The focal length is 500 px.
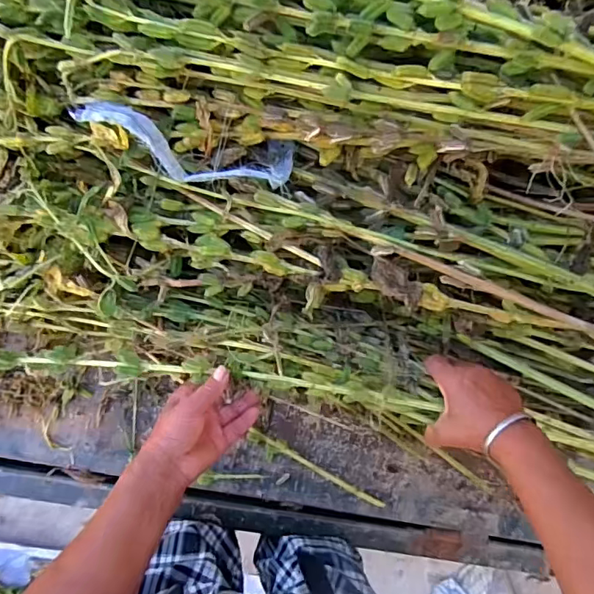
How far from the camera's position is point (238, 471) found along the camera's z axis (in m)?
0.677

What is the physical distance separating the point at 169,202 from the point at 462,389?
355mm

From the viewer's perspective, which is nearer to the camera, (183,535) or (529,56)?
(529,56)

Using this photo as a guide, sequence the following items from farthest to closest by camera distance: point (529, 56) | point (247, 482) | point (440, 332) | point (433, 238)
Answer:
1. point (247, 482)
2. point (440, 332)
3. point (433, 238)
4. point (529, 56)

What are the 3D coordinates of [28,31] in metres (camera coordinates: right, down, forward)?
(-0.230, -0.227, 0.426)

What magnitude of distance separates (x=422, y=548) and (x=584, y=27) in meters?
0.661

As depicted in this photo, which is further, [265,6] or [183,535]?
[183,535]

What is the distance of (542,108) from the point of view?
1.339ft

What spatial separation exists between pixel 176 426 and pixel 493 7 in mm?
443

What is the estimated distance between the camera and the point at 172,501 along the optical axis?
0.445 metres

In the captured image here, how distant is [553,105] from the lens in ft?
1.329

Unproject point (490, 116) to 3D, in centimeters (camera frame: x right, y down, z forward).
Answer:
(16.4, -15.4, 42.1)

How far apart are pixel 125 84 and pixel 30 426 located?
461 mm

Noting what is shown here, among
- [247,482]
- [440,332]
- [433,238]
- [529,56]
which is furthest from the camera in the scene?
[247,482]

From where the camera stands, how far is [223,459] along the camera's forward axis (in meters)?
0.682

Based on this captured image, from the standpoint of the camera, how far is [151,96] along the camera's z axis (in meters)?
0.461

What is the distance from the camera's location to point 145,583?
0.536 metres

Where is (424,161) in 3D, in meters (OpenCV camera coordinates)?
(0.126, -0.134, 0.490)

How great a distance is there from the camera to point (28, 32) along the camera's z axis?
425 millimetres

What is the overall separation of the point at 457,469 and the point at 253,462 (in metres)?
0.286

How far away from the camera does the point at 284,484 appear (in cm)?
67.8

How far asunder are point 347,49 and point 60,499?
25.78 inches

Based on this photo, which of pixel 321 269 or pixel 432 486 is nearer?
pixel 321 269
